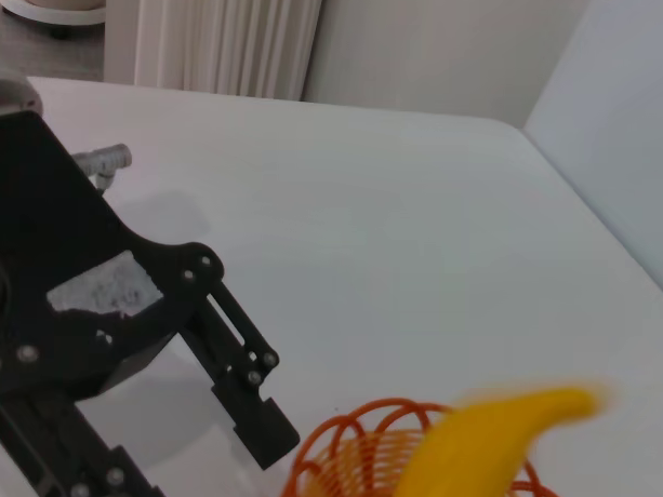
camera range to the basket seen at 342,455 = 26.6 centimetres
range the basket seen at 342,455 to pixel 587,120 = 39.7 centimetres
pixel 189,59 camera depth = 151.2 centimetres
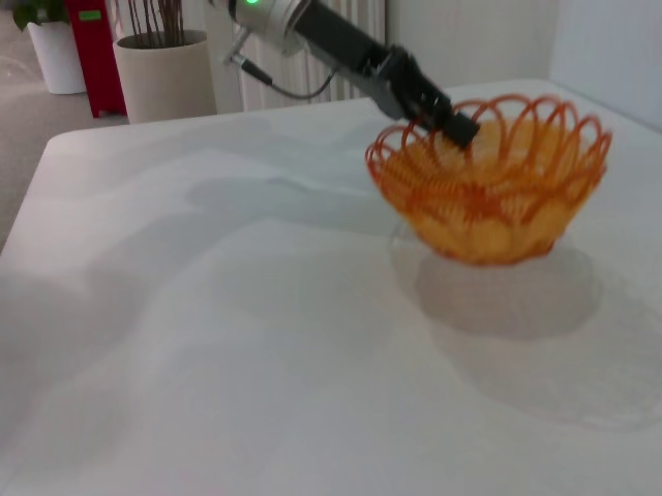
camera range to pixel 433,390 = 31.4 centimetres
range the plant pot seen at 164,62 to pixel 219,419 = 186.9 centimetres
pixel 589,93 camera depth = 70.6 centimetres
